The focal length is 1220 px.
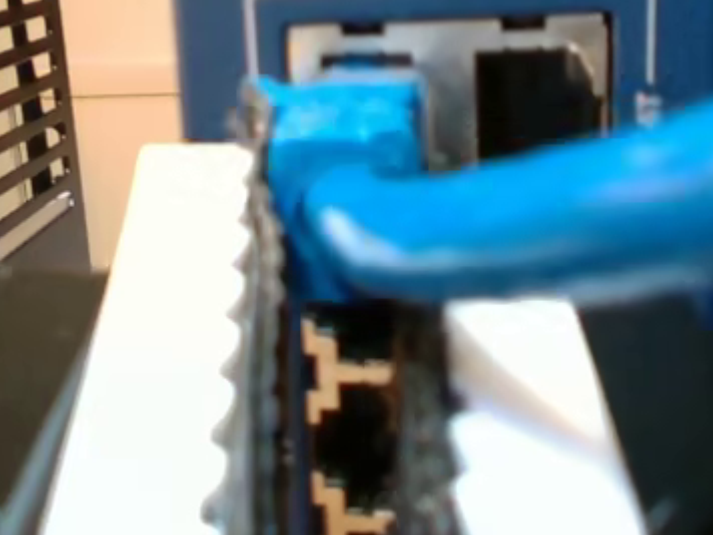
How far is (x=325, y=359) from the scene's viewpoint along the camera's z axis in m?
0.103

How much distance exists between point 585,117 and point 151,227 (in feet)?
0.118

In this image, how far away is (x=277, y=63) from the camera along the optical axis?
0.327 ft

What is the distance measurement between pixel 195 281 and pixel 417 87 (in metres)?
0.024

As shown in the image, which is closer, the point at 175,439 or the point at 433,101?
the point at 175,439

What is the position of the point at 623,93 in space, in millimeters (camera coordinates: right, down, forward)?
(21, -14, 97)

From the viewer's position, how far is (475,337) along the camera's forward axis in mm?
85

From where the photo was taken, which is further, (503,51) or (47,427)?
(503,51)

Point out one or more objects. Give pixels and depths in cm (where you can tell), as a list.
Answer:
- cable (627, 197)
- port (445, 83): 9.9 cm

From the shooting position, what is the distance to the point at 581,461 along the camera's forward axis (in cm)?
7.4

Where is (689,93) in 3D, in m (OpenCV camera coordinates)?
(0.027, -0.014, 0.097)

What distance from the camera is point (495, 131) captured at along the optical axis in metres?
0.100

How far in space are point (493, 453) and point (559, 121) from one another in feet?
0.113

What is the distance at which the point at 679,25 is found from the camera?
9.5cm

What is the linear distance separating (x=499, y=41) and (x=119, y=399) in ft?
0.137

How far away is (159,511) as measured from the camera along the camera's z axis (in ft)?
0.231

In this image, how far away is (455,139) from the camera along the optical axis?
101 millimetres
